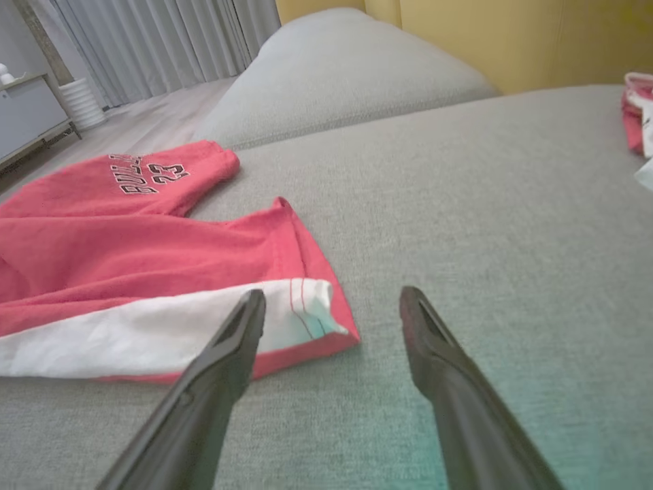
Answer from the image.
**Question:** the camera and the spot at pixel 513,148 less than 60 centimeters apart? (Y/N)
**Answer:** Y.

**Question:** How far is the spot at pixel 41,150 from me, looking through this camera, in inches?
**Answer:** 103.6 inches.

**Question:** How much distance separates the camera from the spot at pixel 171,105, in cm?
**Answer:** 293.0 centimeters.

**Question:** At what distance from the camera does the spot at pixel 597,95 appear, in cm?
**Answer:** 33.2 centimeters.

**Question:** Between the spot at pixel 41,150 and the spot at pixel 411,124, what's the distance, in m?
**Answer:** 3.321 meters.

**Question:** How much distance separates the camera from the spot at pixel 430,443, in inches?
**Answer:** 4.4 inches.

